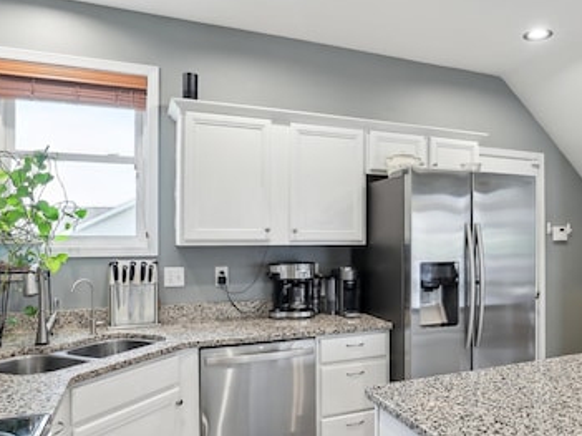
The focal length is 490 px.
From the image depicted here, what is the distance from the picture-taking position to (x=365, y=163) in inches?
128

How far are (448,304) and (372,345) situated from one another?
1.73 feet

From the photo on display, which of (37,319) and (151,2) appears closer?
(37,319)

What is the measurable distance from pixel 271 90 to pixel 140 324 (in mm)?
1685

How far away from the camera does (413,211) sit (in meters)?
2.77

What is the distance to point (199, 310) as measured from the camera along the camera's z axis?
3.13 m

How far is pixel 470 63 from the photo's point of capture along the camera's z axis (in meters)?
3.72

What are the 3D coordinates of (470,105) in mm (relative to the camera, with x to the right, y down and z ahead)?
(1452, -904, 3866)

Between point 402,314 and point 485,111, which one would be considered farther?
point 485,111

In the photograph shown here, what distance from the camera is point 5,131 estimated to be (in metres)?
3.05

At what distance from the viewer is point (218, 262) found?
3205mm

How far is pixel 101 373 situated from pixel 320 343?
1.16 m

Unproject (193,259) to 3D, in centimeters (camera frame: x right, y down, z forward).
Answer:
(-58, 27, 317)

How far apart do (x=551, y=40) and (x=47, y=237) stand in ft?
10.6

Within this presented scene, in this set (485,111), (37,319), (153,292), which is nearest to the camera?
(37,319)

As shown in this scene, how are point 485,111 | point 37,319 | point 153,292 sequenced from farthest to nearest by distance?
point 485,111 → point 153,292 → point 37,319

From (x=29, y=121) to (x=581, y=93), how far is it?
363cm

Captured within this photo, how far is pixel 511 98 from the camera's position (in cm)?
399

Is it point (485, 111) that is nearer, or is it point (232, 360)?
point (232, 360)

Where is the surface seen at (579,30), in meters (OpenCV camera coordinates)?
(1.85, -1.20, 3.01)

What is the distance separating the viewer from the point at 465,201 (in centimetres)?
285

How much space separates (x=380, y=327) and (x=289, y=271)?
0.65 metres

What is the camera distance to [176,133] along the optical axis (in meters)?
3.14
